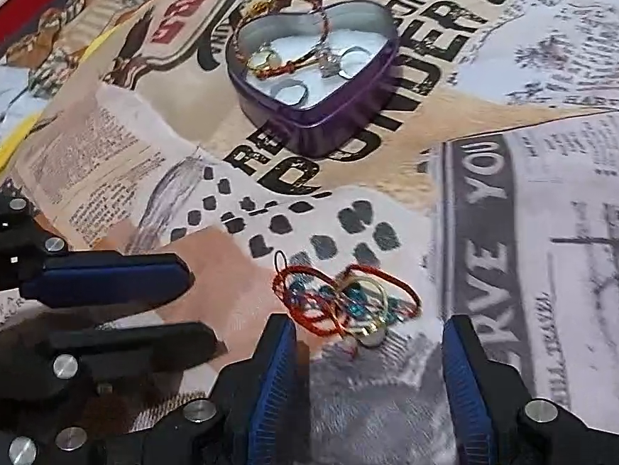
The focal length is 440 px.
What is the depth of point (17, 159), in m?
0.251
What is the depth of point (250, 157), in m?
0.231
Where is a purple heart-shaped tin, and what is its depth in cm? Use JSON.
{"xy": [321, 119], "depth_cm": 20.9}
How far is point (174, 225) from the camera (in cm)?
20.1
